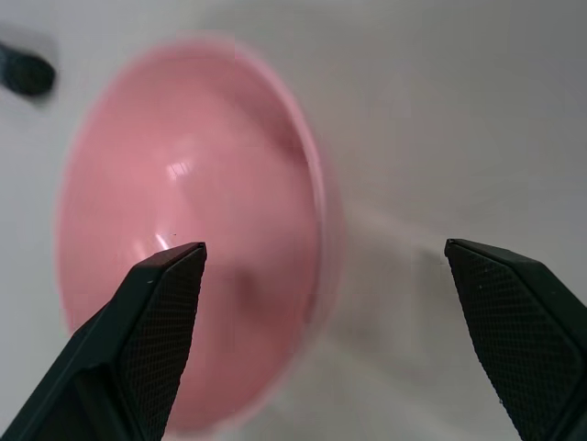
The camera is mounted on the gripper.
sensor-to-surface at (198, 163) distance = 17.6 cm
camera range to the surface at (549, 312) = 6.4 cm
depth of the surface at (139, 220) = 18.4 cm
